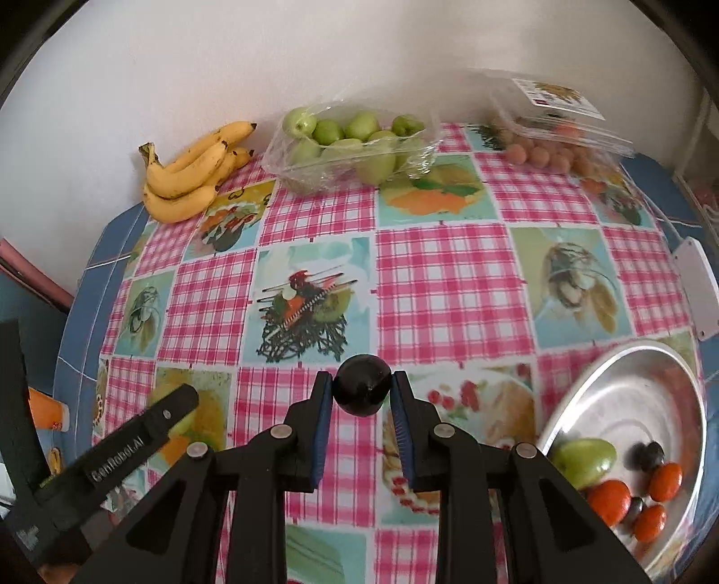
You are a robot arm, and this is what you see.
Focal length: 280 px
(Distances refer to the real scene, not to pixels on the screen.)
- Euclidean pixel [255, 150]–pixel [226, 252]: 199 millimetres
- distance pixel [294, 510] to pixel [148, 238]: 445 millimetres
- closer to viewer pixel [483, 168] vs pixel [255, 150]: pixel [483, 168]
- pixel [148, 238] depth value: 351 millimetres
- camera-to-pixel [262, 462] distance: 62 millimetres
